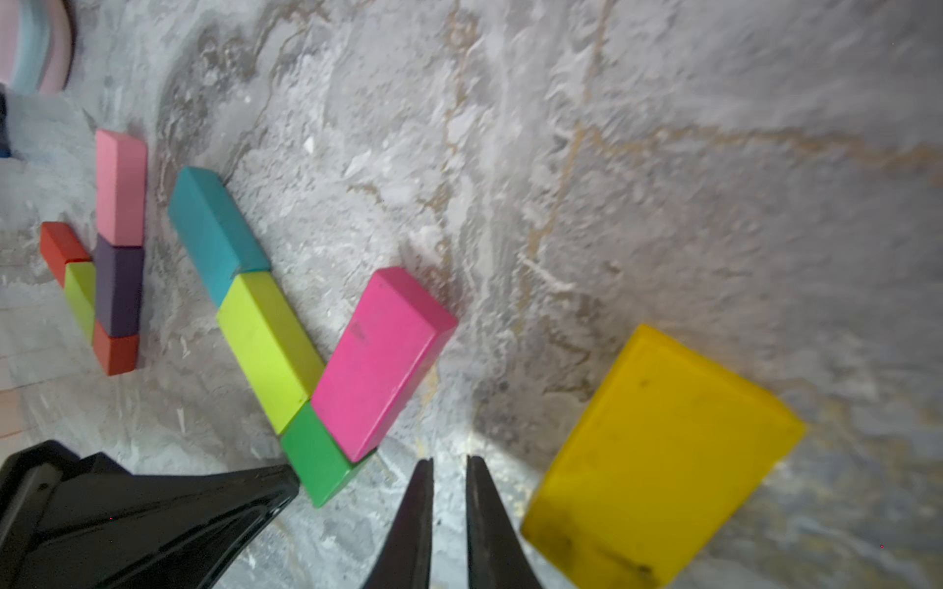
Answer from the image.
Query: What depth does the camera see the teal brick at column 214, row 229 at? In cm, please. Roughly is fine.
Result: Its depth is about 15 cm.
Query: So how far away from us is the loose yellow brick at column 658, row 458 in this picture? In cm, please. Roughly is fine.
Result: About 7 cm.
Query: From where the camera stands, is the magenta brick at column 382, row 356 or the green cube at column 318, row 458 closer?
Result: The magenta brick is closer.
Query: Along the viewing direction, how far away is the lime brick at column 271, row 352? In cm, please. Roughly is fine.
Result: Roughly 13 cm from the viewpoint.
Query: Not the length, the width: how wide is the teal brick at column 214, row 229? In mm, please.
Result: Around 32 mm, I'd say.
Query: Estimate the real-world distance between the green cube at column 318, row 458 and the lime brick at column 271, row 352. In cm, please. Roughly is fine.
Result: It's about 4 cm.
